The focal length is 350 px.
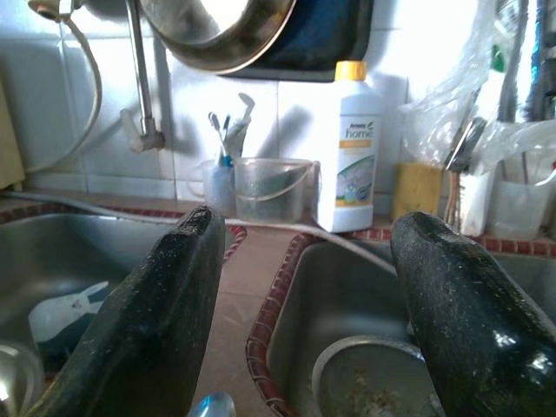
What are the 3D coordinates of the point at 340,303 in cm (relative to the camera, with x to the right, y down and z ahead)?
(9.3, 15.0, 51.8)

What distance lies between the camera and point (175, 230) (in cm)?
7.9

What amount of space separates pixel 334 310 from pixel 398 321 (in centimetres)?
9.4

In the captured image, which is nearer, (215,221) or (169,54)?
(215,221)

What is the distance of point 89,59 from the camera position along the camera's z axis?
53.7 centimetres

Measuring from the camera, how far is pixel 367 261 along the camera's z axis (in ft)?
1.62

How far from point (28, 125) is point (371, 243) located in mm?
663

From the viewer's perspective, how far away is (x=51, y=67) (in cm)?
61.8

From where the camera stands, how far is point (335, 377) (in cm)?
39.9

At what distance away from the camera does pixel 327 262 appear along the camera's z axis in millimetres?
498

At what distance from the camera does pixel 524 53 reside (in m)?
0.31

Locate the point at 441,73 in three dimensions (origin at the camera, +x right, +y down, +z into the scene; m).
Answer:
(0.231, -0.183, 0.493)

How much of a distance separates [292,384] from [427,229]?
13.92 inches

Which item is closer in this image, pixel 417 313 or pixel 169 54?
pixel 417 313

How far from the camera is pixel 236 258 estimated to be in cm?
42.3

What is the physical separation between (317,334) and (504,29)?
430mm

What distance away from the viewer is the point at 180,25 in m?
0.48

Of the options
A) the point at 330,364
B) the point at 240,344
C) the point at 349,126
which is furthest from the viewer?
the point at 349,126

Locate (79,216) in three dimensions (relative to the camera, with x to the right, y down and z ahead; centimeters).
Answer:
(-34.0, 2.4, 59.4)

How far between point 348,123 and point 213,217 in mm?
390

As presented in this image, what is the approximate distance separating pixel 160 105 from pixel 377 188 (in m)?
0.39

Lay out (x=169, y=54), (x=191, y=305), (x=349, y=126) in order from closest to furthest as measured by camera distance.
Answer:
(x=191, y=305) < (x=349, y=126) < (x=169, y=54)

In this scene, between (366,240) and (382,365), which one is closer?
(382,365)
